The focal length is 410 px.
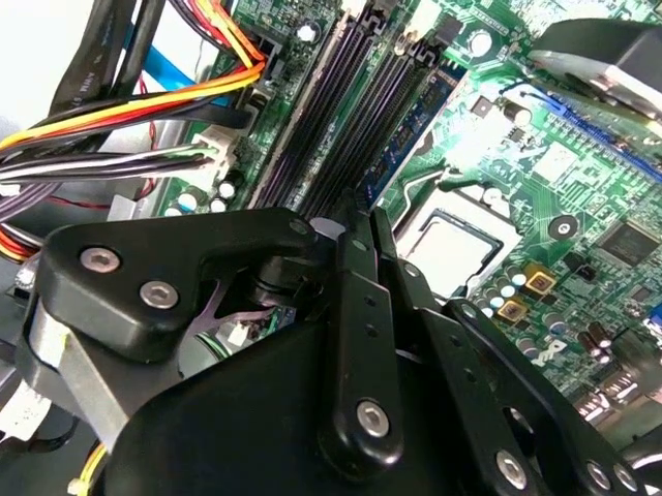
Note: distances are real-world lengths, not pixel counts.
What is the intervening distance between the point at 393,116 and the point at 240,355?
110 mm

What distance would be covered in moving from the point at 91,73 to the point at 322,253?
0.076 metres

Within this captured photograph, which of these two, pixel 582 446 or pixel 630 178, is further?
pixel 630 178

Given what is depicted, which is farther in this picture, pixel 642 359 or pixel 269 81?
pixel 642 359

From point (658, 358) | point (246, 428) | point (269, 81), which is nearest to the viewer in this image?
point (246, 428)

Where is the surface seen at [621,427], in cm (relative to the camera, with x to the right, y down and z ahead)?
(14.7, 9.2, 20.4)

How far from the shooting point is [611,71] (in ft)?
0.274

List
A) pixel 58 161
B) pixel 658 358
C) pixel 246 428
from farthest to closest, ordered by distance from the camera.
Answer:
pixel 658 358
pixel 58 161
pixel 246 428

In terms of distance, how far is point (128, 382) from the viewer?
67 millimetres

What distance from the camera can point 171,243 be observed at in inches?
3.39

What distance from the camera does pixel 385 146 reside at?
15.8 cm

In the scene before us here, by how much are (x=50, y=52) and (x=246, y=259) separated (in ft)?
0.458

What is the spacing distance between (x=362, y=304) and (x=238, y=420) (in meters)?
0.040

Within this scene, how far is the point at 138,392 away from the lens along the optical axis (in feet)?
0.219

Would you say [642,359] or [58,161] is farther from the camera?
[642,359]

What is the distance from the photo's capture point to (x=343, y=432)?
0.061 metres

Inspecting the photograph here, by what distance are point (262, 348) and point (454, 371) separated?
4.0cm

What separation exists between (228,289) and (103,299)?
44 millimetres

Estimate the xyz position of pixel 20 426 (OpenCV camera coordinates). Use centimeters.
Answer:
(-10.2, 6.0, 13.4)

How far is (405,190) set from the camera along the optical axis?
16.8 centimetres

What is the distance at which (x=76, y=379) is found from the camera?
0.234 feet

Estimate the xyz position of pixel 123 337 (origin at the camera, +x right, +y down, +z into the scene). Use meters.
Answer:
(-0.034, 0.016, 0.068)

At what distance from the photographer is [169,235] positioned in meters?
0.088
